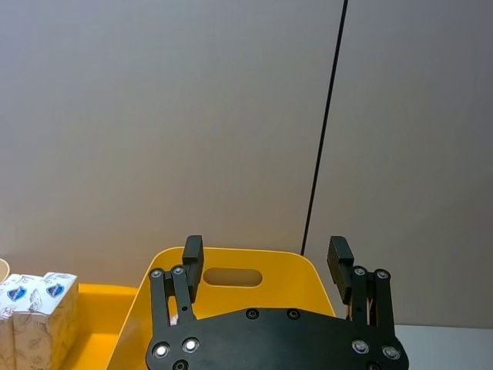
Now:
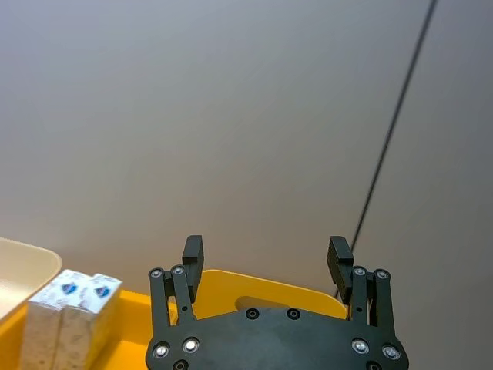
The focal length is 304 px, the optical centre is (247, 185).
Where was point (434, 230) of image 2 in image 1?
[387, 173]
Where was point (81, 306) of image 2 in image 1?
[31, 309]
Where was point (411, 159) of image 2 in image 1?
[357, 104]
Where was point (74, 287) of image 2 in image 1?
[22, 291]
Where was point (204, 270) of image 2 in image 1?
[165, 250]
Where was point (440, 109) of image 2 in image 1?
[379, 47]
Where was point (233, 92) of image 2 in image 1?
[160, 56]
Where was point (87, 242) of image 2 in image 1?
[35, 241]
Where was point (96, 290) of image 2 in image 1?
[48, 289]
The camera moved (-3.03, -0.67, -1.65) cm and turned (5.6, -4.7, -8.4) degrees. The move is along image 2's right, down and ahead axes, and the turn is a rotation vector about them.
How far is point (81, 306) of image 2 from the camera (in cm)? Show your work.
Same point in image 1: (31, 309)
Lens distortion: small
With the camera's turn undone = (31, 309) rotated by (-5.6, 4.7, 8.4) degrees = (42, 306)
Parallax in x = 42 − 81 = -39 px
Pixels from centre = 42 − 247 = -205 px
Depth = (focal length × move right − pixels from centre × move ahead) / parallax = (304 × (-3.03) − (-205) × (-1.65)) / (-39) = (-921.12 − 338.25) / (-39) = -1259.37 / (-39) = 32.3 cm
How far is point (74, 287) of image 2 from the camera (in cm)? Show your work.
Same point in image 1: (22, 291)
Lens distortion: small
With the camera's turn undone = (22, 291) rotated by (-5.6, 4.7, 8.4) degrees = (37, 286)
Parallax in x = 37 − 74 = -37 px
Pixels from centre = 37 − 247 = -210 px
Depth = (focal length × move right − pixels from centre × move ahead) / parallax = (304 × (-3.03) − (-210) × (-1.65)) / (-37) = (-921.12 − 346.5) / (-37) = -1267.62 / (-37) = 34.3 cm
